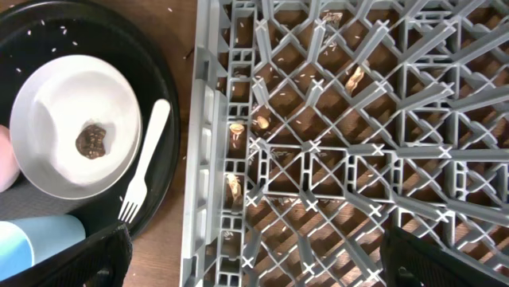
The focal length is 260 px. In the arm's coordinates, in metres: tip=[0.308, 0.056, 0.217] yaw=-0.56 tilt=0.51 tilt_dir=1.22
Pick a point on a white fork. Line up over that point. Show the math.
White fork: pixel (137, 188)
Where the gripper would land: (273, 185)
Offset right in the image ≈ -0.174 m
Offset up in the image ≈ -0.006 m
Image right, in the arm's axes = (cos(yaw), sin(yaw)) = (cos(-0.56), sin(-0.56)) = (0.847, -0.531)
Image up, in the arm's axes = (-sin(yaw), cos(yaw)) = (0.531, 0.847)
Move = offset right * image right + offset up * image up = -0.174 * (0.847, -0.531) + (-0.006) * (0.531, 0.847) = (-0.151, 0.087) m
New position = tip + move = (0.308, 0.056) + (-0.151, 0.087) = (0.157, 0.143) m
Length of the move = sqrt((-0.151)^2 + 0.087^2) = 0.174 m
Lined up to begin with (within 0.02 m)? 0.174 >= 0.02, so no
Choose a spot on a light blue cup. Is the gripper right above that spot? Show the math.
Light blue cup: pixel (36, 237)
Where the gripper would land: (273, 185)
Offset right in the image ≈ -0.245 m
Offset up in the image ≈ -0.052 m
Image right, in the arm's axes = (cos(yaw), sin(yaw)) = (cos(-0.56), sin(-0.56)) = (0.847, -0.531)
Image up, in the arm's axes = (-sin(yaw), cos(yaw)) = (0.531, 0.847)
Move = offset right * image right + offset up * image up = -0.245 * (0.847, -0.531) + (-0.052) * (0.531, 0.847) = (-0.235, 0.086) m
New position = tip + move = (0.308, 0.056) + (-0.235, 0.086) = (0.073, 0.142) m
Length of the move = sqrt((-0.235)^2 + 0.086^2) = 0.250 m
Lined up (within 0.02 m)? 0.250 >= 0.02, so no
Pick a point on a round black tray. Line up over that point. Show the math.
Round black tray: pixel (101, 36)
Where the gripper would land: (273, 185)
Offset right in the image ≈ -0.238 m
Offset up in the image ≈ 0.200 m
Image right, in the arm's axes = (cos(yaw), sin(yaw)) = (cos(-0.56), sin(-0.56)) = (0.847, -0.531)
Image up, in the arm's axes = (-sin(yaw), cos(yaw)) = (0.531, 0.847)
Move = offset right * image right + offset up * image up = -0.238 * (0.847, -0.531) + 0.200 * (0.531, 0.847) = (-0.095, 0.296) m
New position = tip + move = (0.308, 0.056) + (-0.095, 0.296) = (0.213, 0.352) m
Length of the move = sqrt((-0.095)^2 + 0.296^2) = 0.311 m
Lined up to begin with (within 0.02 m)? 0.311 >= 0.02, so no
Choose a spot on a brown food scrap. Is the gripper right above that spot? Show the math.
Brown food scrap: pixel (89, 140)
Where the gripper would land: (273, 185)
Offset right in the image ≈ -0.239 m
Offset up in the image ≈ 0.054 m
Image right, in the arm's axes = (cos(yaw), sin(yaw)) = (cos(-0.56), sin(-0.56)) = (0.847, -0.531)
Image up, in the arm's axes = (-sin(yaw), cos(yaw)) = (0.531, 0.847)
Move = offset right * image right + offset up * image up = -0.239 * (0.847, -0.531) + 0.054 * (0.531, 0.847) = (-0.174, 0.173) m
New position = tip + move = (0.308, 0.056) + (-0.174, 0.173) = (0.134, 0.229) m
Length of the move = sqrt((-0.174)^2 + 0.173^2) = 0.245 m
Lined up (within 0.02 m)? 0.245 >= 0.02, so no
